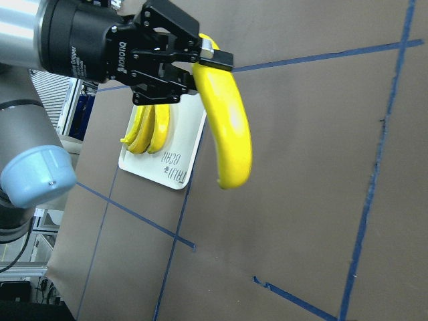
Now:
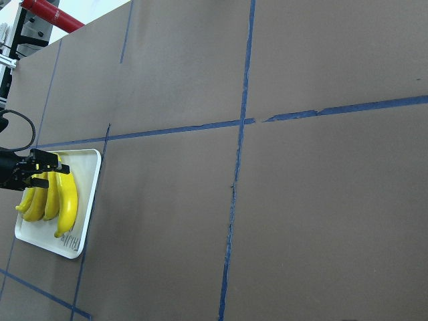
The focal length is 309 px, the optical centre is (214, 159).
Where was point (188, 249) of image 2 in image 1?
[316, 187]
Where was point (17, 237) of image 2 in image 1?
[120, 167]
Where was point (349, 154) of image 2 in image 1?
out of view
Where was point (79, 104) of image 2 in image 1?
hidden
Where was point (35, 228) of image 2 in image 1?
[139, 160]
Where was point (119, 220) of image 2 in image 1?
hidden
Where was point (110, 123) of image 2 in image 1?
hidden
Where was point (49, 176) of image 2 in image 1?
[157, 110]
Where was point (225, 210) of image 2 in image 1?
[370, 147]
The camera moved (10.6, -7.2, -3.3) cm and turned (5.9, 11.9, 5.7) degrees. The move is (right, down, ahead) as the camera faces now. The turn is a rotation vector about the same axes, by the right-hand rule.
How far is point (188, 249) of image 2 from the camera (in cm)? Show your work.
Same point in image 1: (316, 187)
Lens distortion: small
Corrected for the turn = (316, 187) rotated by (-5.9, -11.9, -5.7) degrees = (253, 211)
Disparity in x = 253 - 188 = 65 px
Pixels from centre = 253 - 214 = 39 px
Depth = (focal length · move right - pixels from centre · move ahead) / disparity = (309 · 10.6 - 39 · (-3.3)) / 65 = (3275.4 - (-128.7)) / 65 = 3404.1 / 65 = 52.4 cm
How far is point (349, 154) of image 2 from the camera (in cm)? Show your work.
Same point in image 1: out of view, so can't triangulate
Depth ≈ 40.8 cm
